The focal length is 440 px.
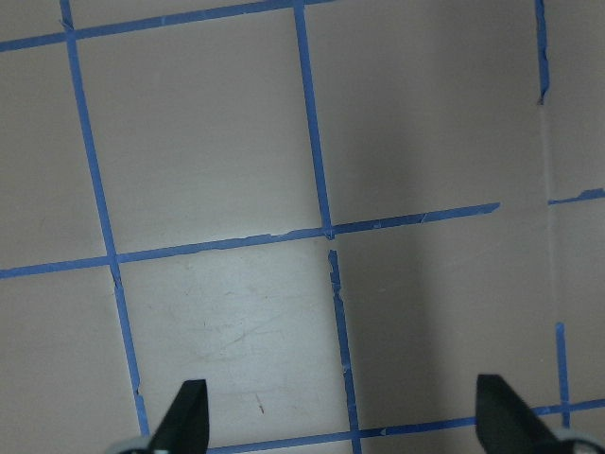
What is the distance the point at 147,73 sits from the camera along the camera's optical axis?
46.2 centimetres

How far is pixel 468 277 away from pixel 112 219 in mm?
398

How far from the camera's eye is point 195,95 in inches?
18.28

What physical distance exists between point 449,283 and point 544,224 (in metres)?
0.120

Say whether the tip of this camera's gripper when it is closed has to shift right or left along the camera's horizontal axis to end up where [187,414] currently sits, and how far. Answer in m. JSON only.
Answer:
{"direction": "left", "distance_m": 0.045}

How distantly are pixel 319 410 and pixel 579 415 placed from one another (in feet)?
0.987

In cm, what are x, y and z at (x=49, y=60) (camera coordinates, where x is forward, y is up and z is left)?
(46.1, 17.8, 27.0)

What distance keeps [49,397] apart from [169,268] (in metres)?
0.214

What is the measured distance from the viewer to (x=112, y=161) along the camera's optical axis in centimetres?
47.4

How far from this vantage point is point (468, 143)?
467mm

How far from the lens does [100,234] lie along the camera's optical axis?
485 mm

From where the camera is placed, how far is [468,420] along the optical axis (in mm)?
507

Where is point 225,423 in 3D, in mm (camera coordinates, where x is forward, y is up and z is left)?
(511, -227, 93)

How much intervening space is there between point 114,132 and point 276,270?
22.8cm

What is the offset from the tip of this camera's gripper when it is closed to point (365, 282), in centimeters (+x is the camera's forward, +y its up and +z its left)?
(32.8, -0.2, -5.4)

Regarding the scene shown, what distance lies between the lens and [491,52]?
0.455 meters

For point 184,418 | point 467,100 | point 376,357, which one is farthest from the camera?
point 376,357

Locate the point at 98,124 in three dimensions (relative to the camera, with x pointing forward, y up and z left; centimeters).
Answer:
(46.9, 11.2, 22.1)

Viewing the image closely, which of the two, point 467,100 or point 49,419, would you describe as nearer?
point 467,100

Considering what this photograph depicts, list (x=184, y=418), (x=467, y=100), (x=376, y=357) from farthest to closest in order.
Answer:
1. (x=376, y=357)
2. (x=467, y=100)
3. (x=184, y=418)

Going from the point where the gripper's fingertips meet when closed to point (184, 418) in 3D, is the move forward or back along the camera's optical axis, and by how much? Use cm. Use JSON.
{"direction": "back", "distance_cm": 4.0}

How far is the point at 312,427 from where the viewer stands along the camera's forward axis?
1.675 ft

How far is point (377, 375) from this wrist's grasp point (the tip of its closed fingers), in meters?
0.365

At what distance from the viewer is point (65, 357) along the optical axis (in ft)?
1.651

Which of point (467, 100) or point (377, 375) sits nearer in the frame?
point (467, 100)

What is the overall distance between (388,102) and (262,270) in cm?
22.6
